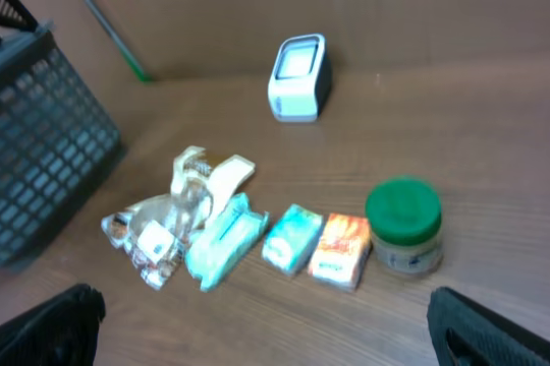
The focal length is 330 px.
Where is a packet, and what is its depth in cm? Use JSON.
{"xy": [340, 253], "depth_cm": 35.2}
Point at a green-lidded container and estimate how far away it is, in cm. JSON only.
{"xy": [403, 204], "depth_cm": 29.6}
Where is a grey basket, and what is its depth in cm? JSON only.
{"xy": [35, 148], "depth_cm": 57.7}
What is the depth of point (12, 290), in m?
0.578
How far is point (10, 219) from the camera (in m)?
0.564
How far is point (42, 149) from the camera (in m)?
0.587
